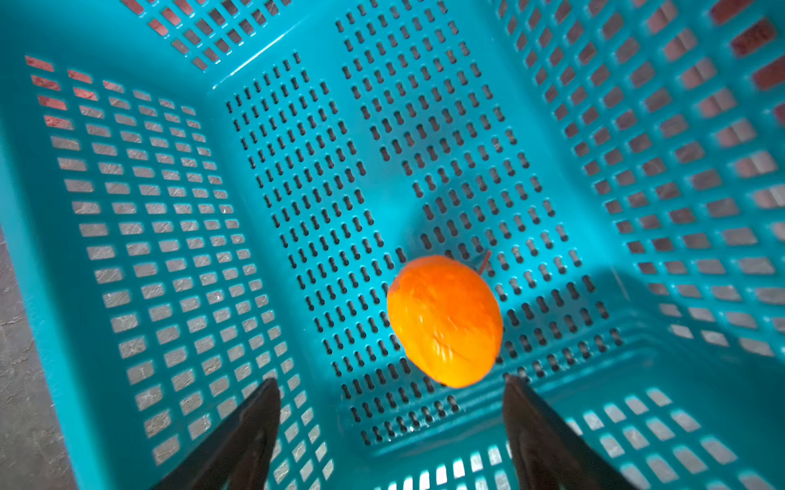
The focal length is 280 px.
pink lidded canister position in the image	not visible
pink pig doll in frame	no
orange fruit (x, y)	(444,320)
